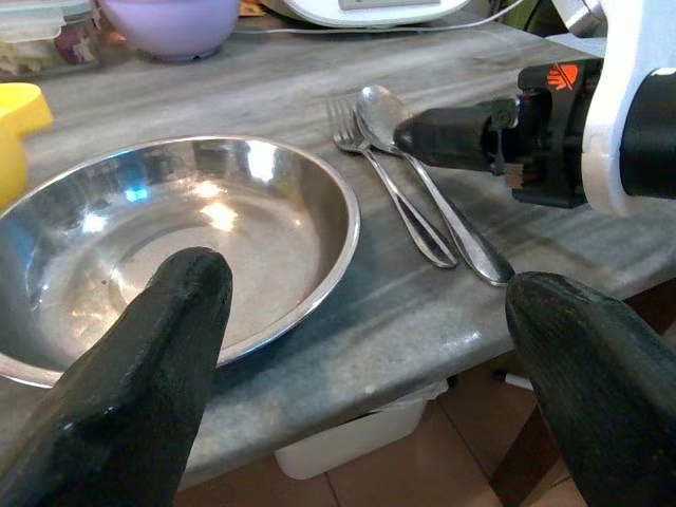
distance camera to the spot at pixel (596, 170): 151 mm
the spot at pixel (596, 170) distance from the spot at pixel (437, 163): 87 mm
distance from camera to the spot at pixel (476, 19): 543 mm
